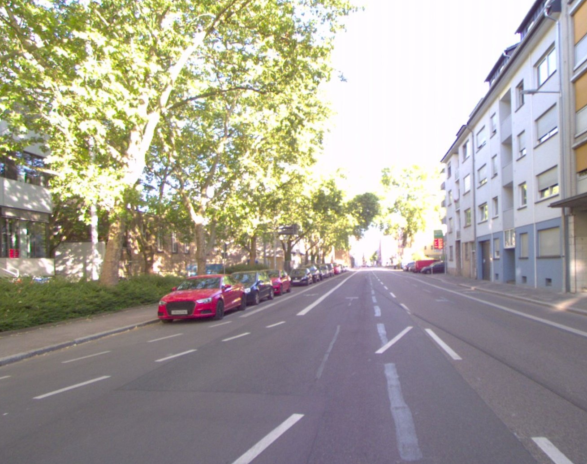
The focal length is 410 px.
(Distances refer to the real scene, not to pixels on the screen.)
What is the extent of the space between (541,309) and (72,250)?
3964 cm

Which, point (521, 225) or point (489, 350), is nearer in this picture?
point (489, 350)

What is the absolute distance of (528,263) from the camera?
19979 millimetres

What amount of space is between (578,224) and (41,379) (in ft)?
58.4

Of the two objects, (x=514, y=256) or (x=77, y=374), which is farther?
(x=514, y=256)

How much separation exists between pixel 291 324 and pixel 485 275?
916 inches

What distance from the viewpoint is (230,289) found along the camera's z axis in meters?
13.8

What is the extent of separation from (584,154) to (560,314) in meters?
7.27

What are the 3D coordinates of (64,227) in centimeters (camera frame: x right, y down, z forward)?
(-1970, -18, 4062)

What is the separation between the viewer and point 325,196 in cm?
3272

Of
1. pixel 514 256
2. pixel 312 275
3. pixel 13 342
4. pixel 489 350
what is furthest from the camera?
pixel 312 275

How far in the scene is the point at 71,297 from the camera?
14165mm

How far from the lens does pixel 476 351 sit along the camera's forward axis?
22.9 ft

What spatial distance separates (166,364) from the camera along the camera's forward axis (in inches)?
304

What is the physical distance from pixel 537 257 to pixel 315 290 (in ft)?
43.7

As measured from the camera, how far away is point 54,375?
298 inches

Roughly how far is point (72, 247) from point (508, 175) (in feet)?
122

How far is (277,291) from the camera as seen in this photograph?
2234 cm

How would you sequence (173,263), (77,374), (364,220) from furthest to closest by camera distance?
(364,220) → (173,263) → (77,374)

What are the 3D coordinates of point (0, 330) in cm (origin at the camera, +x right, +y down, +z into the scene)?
(-672, 239, 1081)

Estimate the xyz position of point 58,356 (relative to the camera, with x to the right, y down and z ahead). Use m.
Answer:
(-4.86, 2.71, 9.51)

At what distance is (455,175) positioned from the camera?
126 feet

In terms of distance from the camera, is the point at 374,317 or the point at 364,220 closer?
the point at 374,317
